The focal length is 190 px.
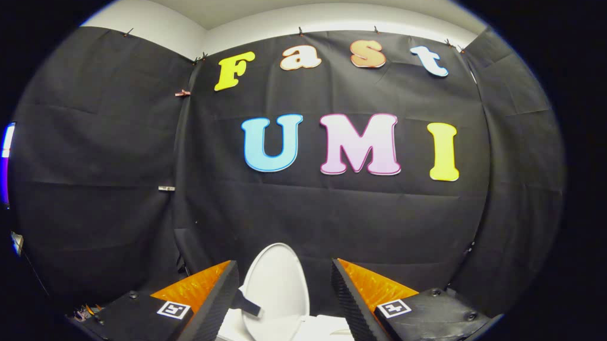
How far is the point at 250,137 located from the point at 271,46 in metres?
0.831

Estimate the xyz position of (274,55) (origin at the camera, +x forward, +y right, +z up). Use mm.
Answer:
(1085, -174, 897)

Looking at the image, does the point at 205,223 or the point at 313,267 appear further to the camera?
the point at 205,223

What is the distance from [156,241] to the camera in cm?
91.0

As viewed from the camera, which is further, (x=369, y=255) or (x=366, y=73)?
(x=366, y=73)

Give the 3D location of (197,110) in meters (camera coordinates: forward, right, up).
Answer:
(1.177, -0.736, 0.506)

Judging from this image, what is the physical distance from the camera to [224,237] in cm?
100.8

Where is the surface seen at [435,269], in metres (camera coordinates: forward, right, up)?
(0.688, 0.685, -0.545)

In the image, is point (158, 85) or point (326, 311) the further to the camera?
point (158, 85)

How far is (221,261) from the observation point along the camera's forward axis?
100.6cm

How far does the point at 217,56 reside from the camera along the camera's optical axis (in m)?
1.237

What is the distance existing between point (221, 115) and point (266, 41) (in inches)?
30.57

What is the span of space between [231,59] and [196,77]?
363 mm

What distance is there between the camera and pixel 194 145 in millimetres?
1129

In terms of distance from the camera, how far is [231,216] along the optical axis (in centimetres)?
99.7

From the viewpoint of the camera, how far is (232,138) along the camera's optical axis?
1.050 metres

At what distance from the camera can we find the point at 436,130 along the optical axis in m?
0.757

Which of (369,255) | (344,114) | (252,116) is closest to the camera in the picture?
(369,255)

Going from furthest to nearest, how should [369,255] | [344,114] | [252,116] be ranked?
[252,116], [344,114], [369,255]

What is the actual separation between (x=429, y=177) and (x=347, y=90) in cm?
62.4

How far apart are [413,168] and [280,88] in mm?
842

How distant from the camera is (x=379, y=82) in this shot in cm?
87.3

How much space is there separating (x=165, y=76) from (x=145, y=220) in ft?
3.977
